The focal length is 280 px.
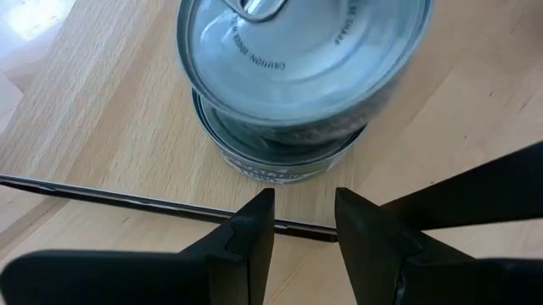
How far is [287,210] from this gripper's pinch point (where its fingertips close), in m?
0.074

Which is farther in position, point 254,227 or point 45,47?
point 45,47

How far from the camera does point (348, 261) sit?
0.300ft

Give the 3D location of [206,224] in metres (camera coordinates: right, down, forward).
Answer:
(-0.044, 0.045, 0.179)

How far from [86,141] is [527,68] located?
34.8 cm

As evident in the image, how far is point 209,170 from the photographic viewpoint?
19.0cm

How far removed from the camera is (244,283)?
6.7cm

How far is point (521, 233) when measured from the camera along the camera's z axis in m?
0.178

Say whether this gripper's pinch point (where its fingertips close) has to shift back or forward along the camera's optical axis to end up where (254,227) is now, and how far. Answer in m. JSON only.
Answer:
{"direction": "back", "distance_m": 0.035}

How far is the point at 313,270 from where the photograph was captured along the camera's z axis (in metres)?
0.170

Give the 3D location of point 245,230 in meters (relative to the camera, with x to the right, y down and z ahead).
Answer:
(-0.007, 0.019, 0.071)

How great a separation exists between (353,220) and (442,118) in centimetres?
16.6

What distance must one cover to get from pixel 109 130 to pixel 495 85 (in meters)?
0.299

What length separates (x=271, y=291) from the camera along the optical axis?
0.543ft

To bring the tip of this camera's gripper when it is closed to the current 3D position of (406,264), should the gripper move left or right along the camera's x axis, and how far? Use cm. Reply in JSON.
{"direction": "right", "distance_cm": 1.9}

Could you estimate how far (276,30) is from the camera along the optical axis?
0.308 ft

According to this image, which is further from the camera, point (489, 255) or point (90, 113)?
point (90, 113)

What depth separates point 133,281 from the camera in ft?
0.115

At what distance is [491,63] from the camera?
223 mm

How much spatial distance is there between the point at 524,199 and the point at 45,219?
0.237m

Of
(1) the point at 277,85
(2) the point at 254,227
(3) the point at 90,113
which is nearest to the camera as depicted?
(2) the point at 254,227

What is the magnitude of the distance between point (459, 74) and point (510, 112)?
0.152 feet

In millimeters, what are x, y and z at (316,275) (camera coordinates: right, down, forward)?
(27, 74, 169)

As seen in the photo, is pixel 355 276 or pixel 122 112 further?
pixel 122 112

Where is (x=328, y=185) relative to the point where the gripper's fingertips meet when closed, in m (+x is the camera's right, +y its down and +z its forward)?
(0.027, 0.001, 0.078)

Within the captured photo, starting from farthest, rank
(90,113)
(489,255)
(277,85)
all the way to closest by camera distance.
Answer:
1. (90,113)
2. (489,255)
3. (277,85)

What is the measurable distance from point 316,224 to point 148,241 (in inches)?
4.27
